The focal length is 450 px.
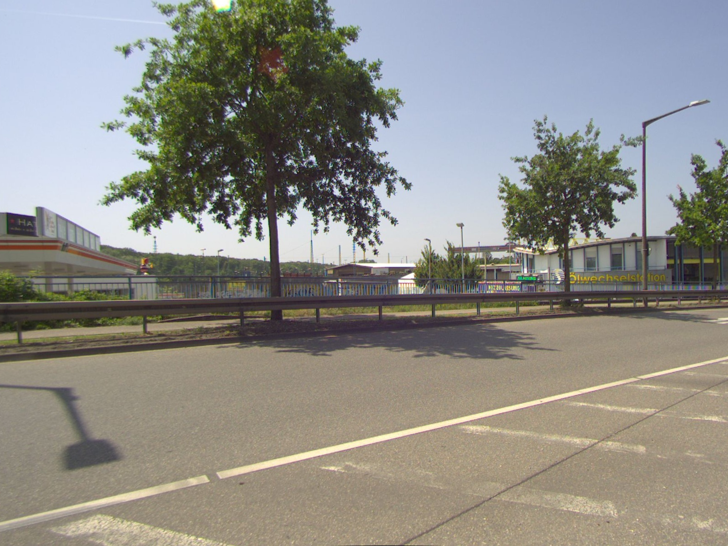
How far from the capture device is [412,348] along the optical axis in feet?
28.7

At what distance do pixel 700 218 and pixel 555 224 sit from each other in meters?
11.2

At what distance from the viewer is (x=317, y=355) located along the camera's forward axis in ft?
26.2

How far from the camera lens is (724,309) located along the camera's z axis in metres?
18.9

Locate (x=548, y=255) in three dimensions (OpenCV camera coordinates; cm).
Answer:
(1913, -178, 4547)

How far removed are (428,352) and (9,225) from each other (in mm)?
27527

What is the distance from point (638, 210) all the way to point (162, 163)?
20.3 meters

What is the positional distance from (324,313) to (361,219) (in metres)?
3.12

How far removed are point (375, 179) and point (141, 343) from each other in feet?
24.0

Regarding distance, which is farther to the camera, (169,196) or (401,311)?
(401,311)

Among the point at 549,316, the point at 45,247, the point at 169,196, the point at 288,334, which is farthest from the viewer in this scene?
the point at 45,247

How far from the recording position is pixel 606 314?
15.9 meters

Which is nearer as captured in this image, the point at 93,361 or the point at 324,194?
the point at 93,361

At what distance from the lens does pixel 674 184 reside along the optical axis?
24.7m

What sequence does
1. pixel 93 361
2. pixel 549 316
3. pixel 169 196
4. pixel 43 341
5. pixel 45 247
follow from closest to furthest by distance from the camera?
pixel 93 361 → pixel 43 341 → pixel 169 196 → pixel 549 316 → pixel 45 247

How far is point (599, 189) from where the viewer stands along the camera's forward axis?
654 inches

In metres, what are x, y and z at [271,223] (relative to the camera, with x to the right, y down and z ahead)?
(-2.28, -1.18, 11.33)

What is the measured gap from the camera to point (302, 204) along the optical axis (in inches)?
445

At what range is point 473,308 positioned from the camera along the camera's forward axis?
1689 cm

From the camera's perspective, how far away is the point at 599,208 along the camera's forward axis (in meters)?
18.3

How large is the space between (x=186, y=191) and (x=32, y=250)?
25.8 feet

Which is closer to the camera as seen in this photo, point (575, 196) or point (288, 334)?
point (288, 334)

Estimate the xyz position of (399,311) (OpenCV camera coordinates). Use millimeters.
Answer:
(1224, 1290, 15311)
